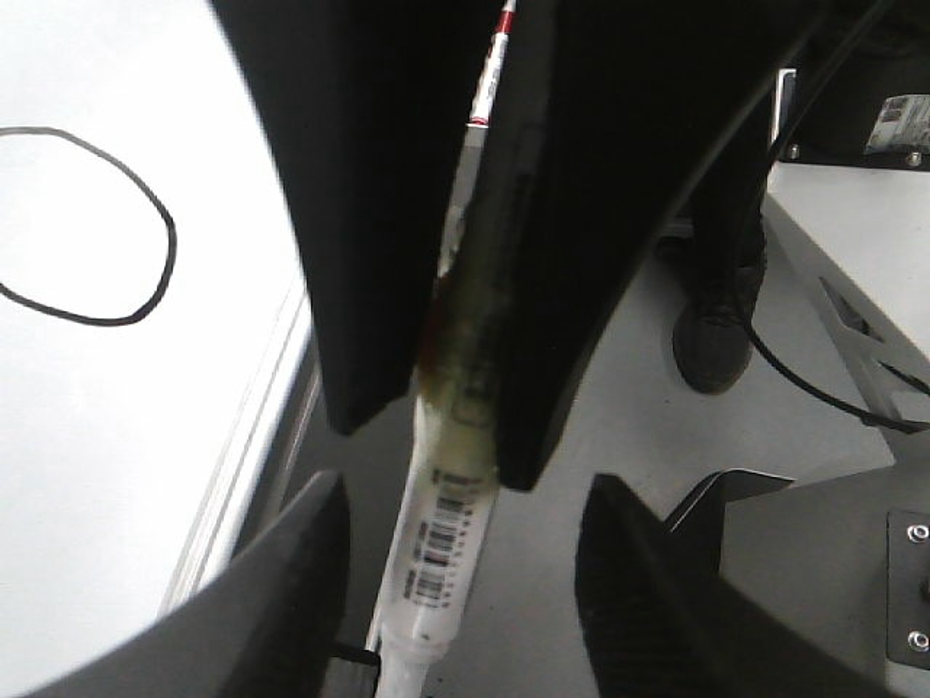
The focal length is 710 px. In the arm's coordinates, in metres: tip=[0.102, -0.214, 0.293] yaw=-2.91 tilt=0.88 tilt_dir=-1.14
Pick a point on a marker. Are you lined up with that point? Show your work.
Marker: pixel (438, 547)
Spot straight below the gripper: (463, 524)
Gap right in the picture ≈ -0.001 m
Gap up in the picture ≈ -0.006 m
Picture right, in the arm's axes = (cos(yaw), sin(yaw)) = (cos(-2.91), sin(-2.91)) = (-0.973, -0.230)
Picture up, in the arm's axes = (-sin(yaw), cos(yaw)) = (0.230, -0.973)
Move = gap right × picture right + gap up × picture up = -0.001 × (-0.973, -0.230) + (-0.006) × (0.230, -0.973) = (0.000, 0.006) m
Target = tip + move = (0.102, -0.214) + (0.000, 0.006) = (0.102, -0.208) m
Distance to move = √(0.000² + 0.006²) = 0.006 m
Lined up (within 0.02 m)? 0.006 < 0.02, so yes
